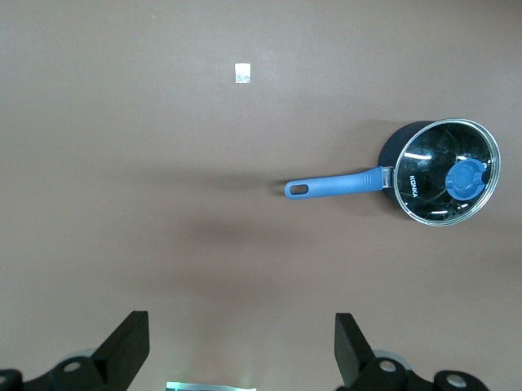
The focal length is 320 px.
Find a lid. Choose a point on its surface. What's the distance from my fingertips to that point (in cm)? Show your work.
Where the fingertips would meet: at (243, 318), depth ~ 16.4 cm
Lid: at (446, 173), depth ~ 51.4 cm
Forward = object depth - fingertip depth = 51.4 - 16.4 = 35.0 cm
Right of the fingertips ~ 31.0 cm
Down from the fingertips ~ -10.5 cm
Total distance = sqrt(forward**2 + right**2 + down**2) = sqrt(35.0**2 + 31.0**2 + (-10.5)**2) = 47.9 cm
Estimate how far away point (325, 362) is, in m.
0.672
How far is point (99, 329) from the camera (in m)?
0.629
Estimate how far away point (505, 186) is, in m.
0.589
